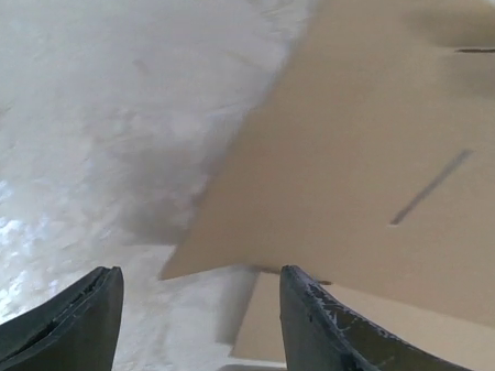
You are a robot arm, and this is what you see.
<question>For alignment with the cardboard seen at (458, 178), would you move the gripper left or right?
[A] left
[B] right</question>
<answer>B</answer>
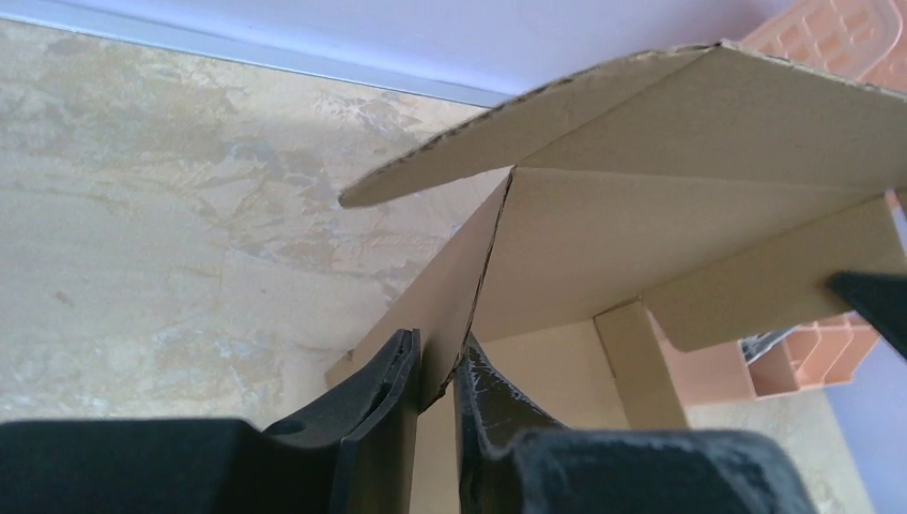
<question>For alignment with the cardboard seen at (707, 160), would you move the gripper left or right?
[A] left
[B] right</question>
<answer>B</answer>
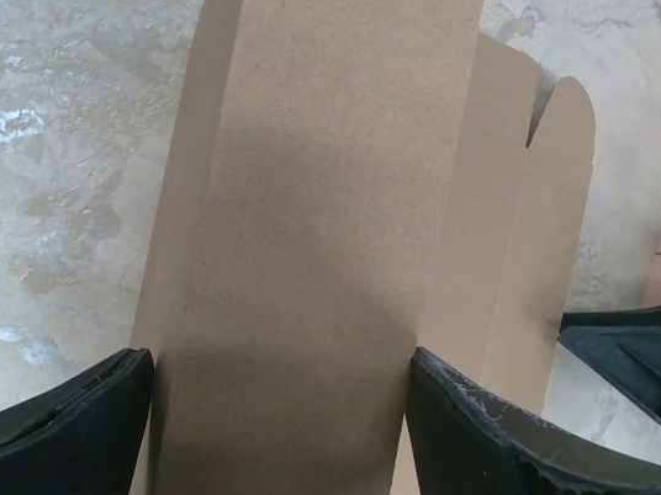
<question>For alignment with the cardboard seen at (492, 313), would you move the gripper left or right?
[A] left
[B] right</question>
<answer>B</answer>
